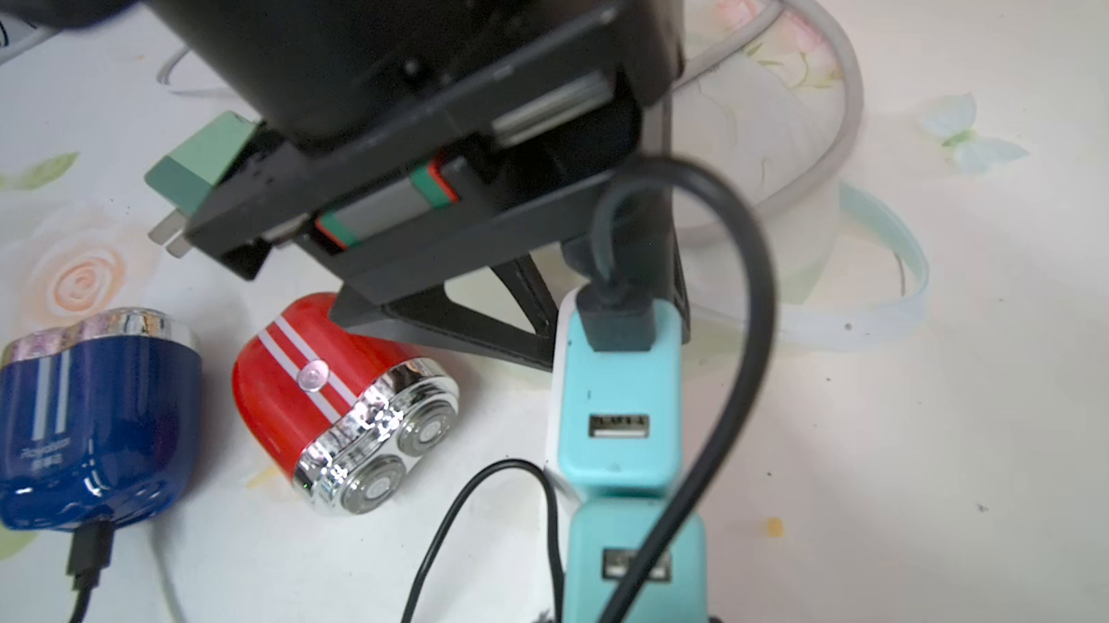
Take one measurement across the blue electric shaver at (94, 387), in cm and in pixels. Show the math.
True span ≈ 6.6 cm
Opposite edges: (93, 523), (96, 314)
Apparent span = √((96 - 93)² + (523 - 314)²) = 209 px
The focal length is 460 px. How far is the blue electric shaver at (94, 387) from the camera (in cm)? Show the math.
Depth = focal length · true span / apparent span = 460 · 6.6 / 209 = 14.5 cm
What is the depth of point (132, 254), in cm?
20.9
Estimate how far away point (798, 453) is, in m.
0.164
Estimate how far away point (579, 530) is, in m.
0.087
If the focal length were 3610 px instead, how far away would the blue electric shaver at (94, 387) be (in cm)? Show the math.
Depth = focal length · true span / apparent span = 3610 · 6.6 / 209 = 114.0 cm
